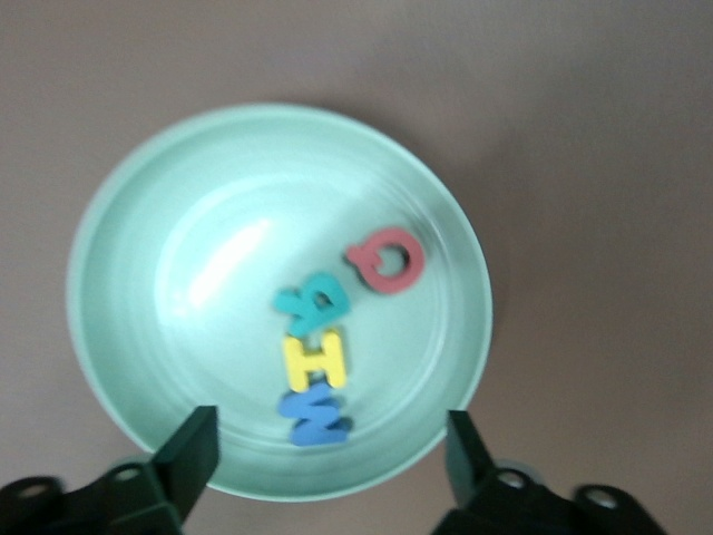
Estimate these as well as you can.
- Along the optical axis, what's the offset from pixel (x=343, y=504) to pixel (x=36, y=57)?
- Estimated -2.7 inches.
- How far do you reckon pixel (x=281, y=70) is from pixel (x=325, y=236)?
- Roughly 3.2 inches in a straight line.
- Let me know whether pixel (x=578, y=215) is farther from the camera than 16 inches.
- nope
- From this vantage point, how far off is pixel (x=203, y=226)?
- Depth: 8.5 inches.
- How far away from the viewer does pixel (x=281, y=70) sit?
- Around 7.9 inches.
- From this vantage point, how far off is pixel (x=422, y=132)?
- Roughly 8.2 inches from the viewpoint.
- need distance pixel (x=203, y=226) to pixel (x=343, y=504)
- About 7.4 inches apart.
